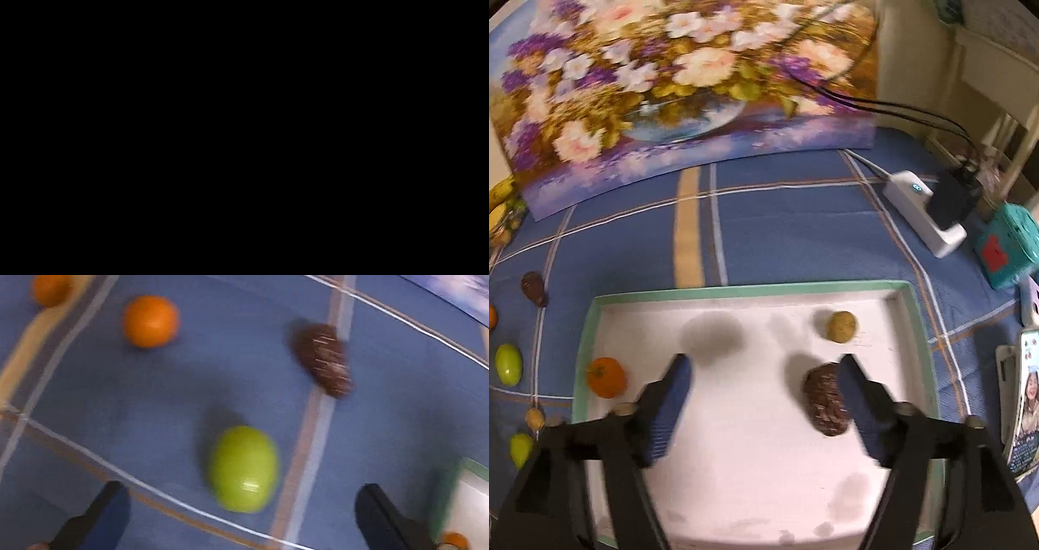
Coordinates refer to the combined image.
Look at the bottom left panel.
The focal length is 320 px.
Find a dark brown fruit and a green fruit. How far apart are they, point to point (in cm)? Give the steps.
Dark brown fruit: pixel (323, 360), depth ≈ 21.8 cm
Green fruit: pixel (245, 469), depth ≈ 16.8 cm
Offset in the image plane ≈ 8.5 cm
Depth offset = 21.8 - 16.8 = 5.0 cm
Straight-line distance = sqrt(offset in the image plane^2 + depth offset^2) = sqrt(8.5^2 + 5.0^2) = 9.9 cm
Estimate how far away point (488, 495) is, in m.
0.211
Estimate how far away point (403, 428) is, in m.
0.227
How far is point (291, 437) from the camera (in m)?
0.213
